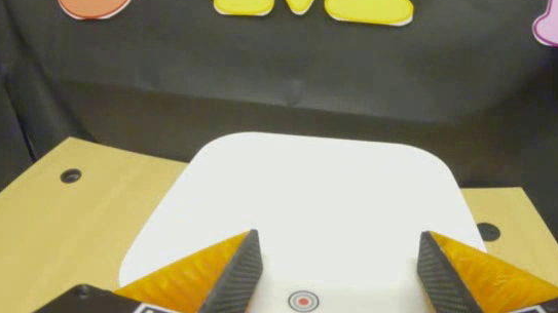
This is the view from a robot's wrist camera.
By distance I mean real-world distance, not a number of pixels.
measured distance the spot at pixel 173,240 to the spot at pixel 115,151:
0.692 m
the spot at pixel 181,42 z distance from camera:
0.583 m
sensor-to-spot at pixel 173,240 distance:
0.185 m
